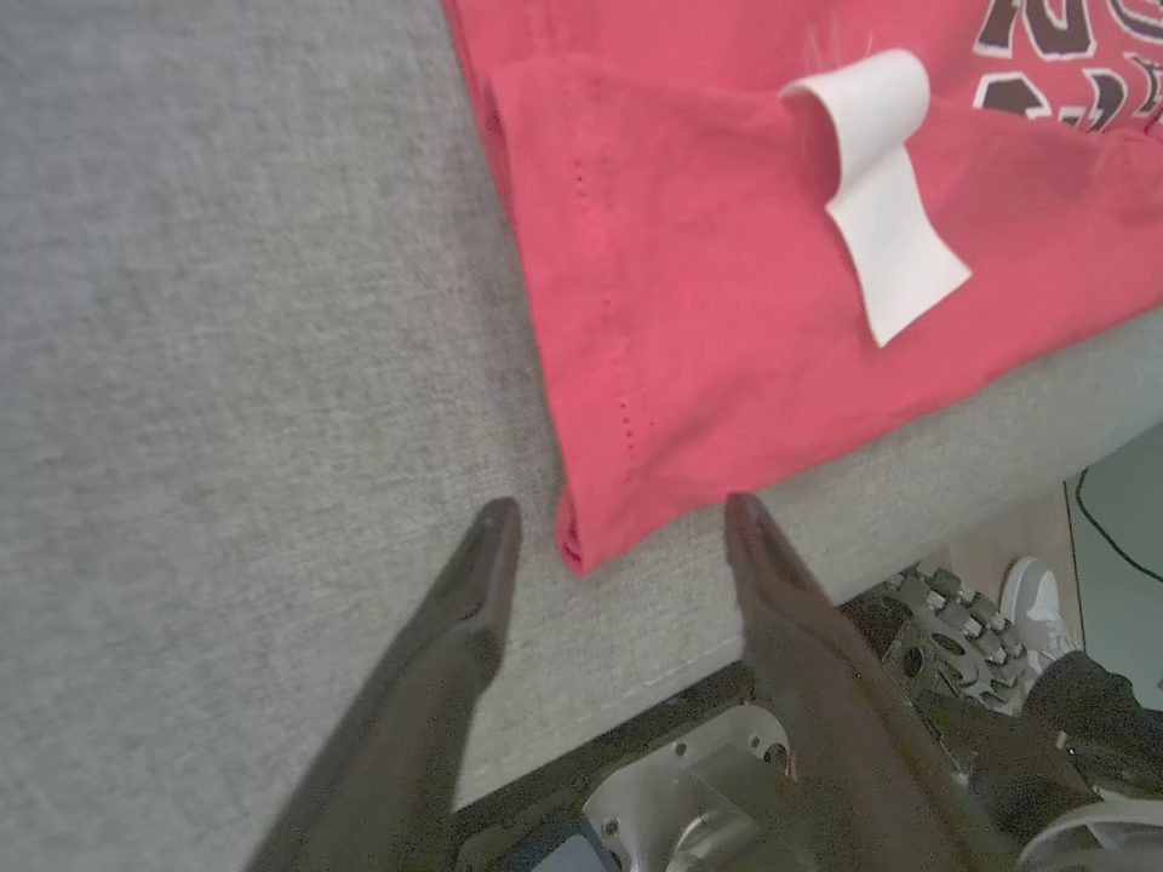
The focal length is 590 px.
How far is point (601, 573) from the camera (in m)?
0.128
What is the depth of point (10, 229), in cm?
7.4
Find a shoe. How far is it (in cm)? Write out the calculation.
Position in the image: (1040, 594)
Opposite edges: (1012, 564), (1060, 655)
Apparent size = √((1060 − 1012)² + (655 − 564)²) = 103 px
True size ≈ 12.8 cm
Depth = focal length × true size / apparent size = 590 × 12.8 / 103 = 73.3 cm
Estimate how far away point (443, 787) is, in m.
0.067
